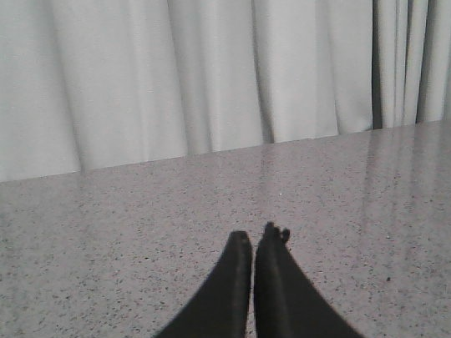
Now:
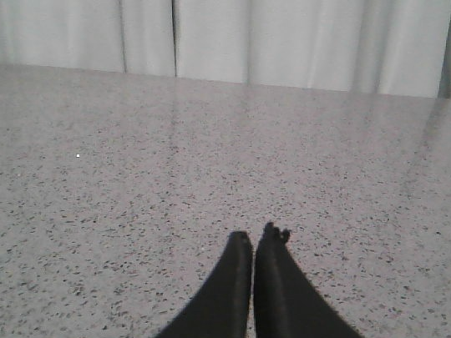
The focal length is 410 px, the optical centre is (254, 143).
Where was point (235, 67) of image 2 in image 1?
[63, 158]
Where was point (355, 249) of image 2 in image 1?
hidden
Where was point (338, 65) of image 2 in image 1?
[169, 135]
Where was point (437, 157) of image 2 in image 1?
[262, 209]
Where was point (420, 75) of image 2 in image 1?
[244, 129]
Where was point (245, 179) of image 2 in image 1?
[77, 292]
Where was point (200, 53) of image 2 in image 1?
[20, 153]
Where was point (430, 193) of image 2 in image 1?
hidden
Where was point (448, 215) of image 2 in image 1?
hidden
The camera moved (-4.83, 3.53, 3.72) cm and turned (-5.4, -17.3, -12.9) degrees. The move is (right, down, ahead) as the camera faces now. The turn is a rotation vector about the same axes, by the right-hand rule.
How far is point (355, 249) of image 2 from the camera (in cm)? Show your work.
Match in image 1: hidden, so can't triangulate
Depth ≈ 26.9 cm
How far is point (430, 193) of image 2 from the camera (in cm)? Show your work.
Match in image 1: hidden, so can't triangulate
Depth ≈ 35.0 cm
